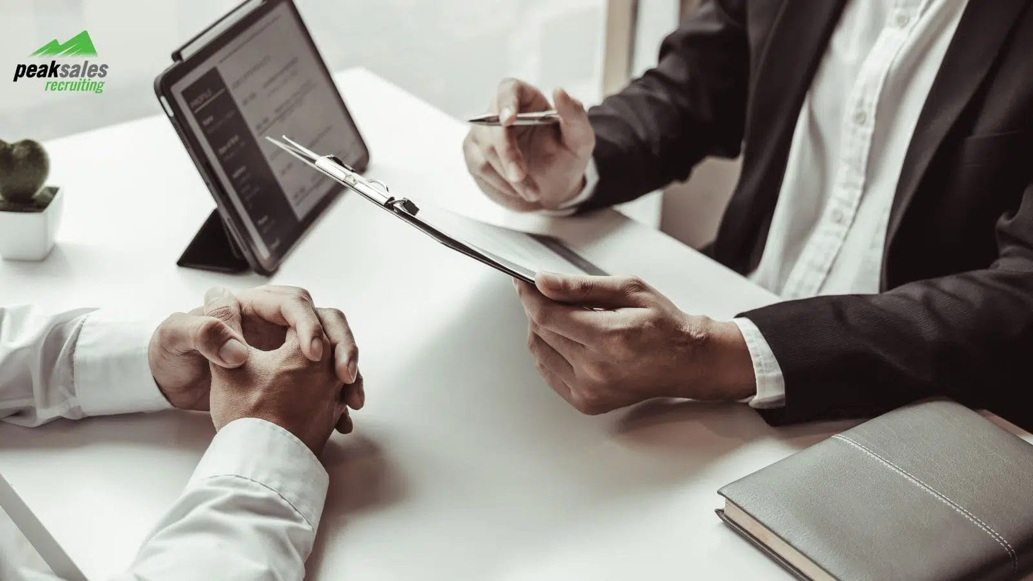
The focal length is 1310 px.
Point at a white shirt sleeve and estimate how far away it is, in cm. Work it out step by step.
Pixel: (762, 367)
Endpoints: (747, 319), (775, 407)
Size in the image = sqrt((775 - 747)^2 + (407 - 319)^2) = 92 px
Physical size ≈ 7.1 cm
Distance = focal length * physical size / size in the image = 1310 * 7.1 / 92 = 101.1 cm
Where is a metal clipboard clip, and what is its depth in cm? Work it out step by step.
Pixel: (346, 176)
Endpoints: (266, 135), (416, 213)
Size in the image = sqrt((416 - 266)^2 + (213 - 135)^2) = 169 px
Physical size ≈ 12.8 cm
Distance = focal length * physical size / size in the image = 1310 * 12.8 / 169 = 99.2 cm
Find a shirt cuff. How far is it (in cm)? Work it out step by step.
Pixel: (268, 464)
Endpoints: (212, 439), (327, 489)
Size in the image = sqrt((327 - 212)^2 + (489 - 439)^2) = 125 px
Physical size ≈ 8.7 cm
Distance = focal length * physical size / size in the image = 1310 * 8.7 / 125 = 91.2 cm
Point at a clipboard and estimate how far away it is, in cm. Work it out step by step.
Pixel: (427, 223)
Endpoints: (266, 139), (603, 275)
Size in the image = sqrt((603 - 266)^2 + (275 - 139)^2) = 363 px
Physical size ≈ 27.2 cm
Distance = focal length * physical size / size in the image = 1310 * 27.2 / 363 = 98.2 cm
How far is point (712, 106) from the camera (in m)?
1.447
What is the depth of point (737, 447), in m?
0.995
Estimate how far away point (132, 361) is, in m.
0.998
